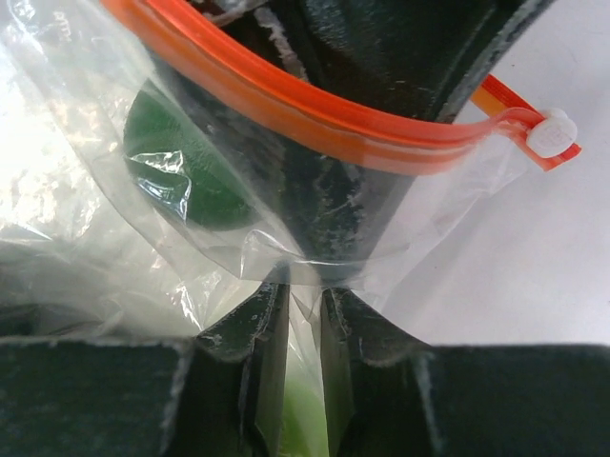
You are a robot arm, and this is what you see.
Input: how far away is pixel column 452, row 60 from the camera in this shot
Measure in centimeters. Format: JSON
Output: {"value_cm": 6}
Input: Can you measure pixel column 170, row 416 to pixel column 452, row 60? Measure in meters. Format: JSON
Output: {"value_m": 0.07}
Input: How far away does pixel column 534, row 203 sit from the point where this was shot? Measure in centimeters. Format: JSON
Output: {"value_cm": 21}
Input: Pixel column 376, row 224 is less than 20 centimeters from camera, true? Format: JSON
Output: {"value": true}
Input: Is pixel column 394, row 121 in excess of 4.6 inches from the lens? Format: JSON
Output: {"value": false}
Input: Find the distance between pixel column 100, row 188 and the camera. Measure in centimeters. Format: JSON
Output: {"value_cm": 17}
